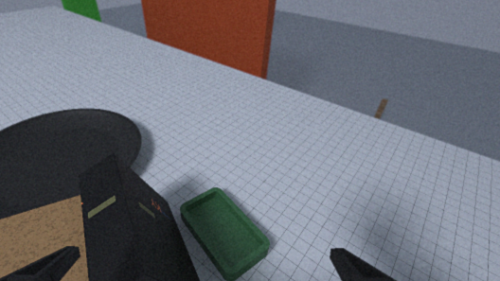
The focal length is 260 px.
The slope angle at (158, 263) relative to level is 67°.
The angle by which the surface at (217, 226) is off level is 0°.
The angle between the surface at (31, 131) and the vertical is 63°.
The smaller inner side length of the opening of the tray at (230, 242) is 1.3 inches.
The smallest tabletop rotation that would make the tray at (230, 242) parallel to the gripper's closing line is 52°.
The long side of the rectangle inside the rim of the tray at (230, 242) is 2.5 inches.
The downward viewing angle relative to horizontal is 37°.
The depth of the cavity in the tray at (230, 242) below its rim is 0.3 inches.
